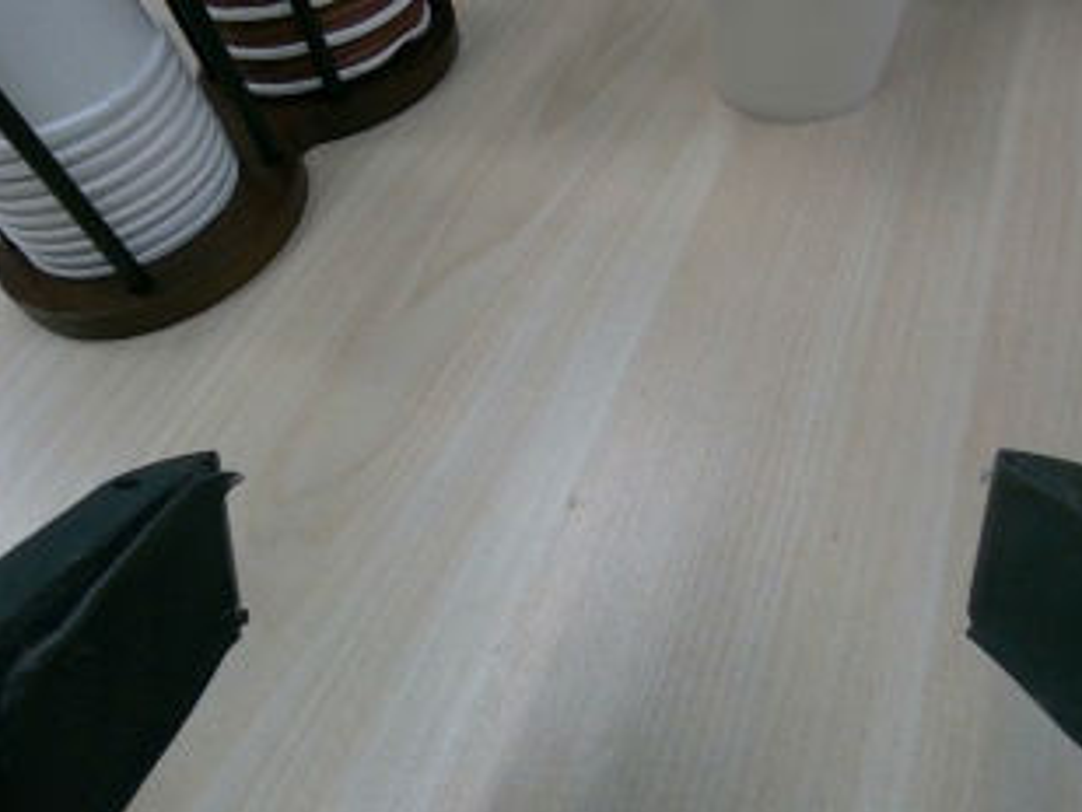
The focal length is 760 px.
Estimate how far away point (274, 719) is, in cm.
15.9
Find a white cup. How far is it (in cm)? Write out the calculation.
Pixel: (796, 47)
Endpoints: (716, 61), (884, 61)
Size in the image = 884 - 716 = 168 px
Actual size ≈ 5.1 cm
Distance from the camera = focal length · actual size / size in the image = 760 · 5.1 / 168 = 23.1 cm
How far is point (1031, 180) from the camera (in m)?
0.22
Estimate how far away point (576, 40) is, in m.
0.30
